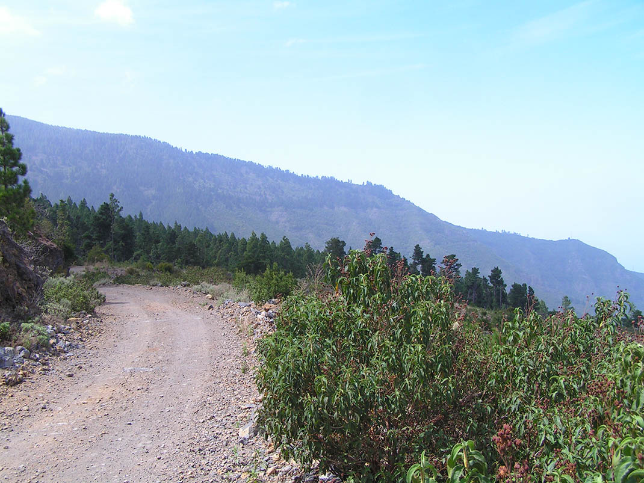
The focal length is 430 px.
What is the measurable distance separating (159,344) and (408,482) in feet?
31.4

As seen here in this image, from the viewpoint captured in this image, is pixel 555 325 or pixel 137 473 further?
pixel 137 473

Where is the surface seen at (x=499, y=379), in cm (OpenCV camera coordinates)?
(157, 123, 382)

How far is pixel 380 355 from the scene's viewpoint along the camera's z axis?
3619 millimetres

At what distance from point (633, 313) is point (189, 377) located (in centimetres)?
706

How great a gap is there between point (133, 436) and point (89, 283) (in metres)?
14.5

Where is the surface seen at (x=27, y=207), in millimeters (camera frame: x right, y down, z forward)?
(-14138, -1646, 20656)

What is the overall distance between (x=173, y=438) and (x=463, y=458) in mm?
4622

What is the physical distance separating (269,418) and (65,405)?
173 inches

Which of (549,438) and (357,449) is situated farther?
(357,449)

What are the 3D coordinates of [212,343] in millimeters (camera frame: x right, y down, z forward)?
(-2741, 2538, 10742)

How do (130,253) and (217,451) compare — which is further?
(130,253)

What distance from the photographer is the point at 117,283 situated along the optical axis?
2509 cm

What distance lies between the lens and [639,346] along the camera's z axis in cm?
267

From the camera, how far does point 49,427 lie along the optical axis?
5809 millimetres

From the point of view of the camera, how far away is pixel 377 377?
3.43 m

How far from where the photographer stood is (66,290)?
44.2 ft

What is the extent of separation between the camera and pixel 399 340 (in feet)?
12.1

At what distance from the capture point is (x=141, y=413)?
6414mm

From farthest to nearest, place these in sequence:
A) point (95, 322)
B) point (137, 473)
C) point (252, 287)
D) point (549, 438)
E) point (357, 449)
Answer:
point (252, 287)
point (95, 322)
point (137, 473)
point (357, 449)
point (549, 438)

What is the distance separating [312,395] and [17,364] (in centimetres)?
679

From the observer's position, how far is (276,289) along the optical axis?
14.7 m

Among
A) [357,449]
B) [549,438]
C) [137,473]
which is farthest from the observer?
[137,473]
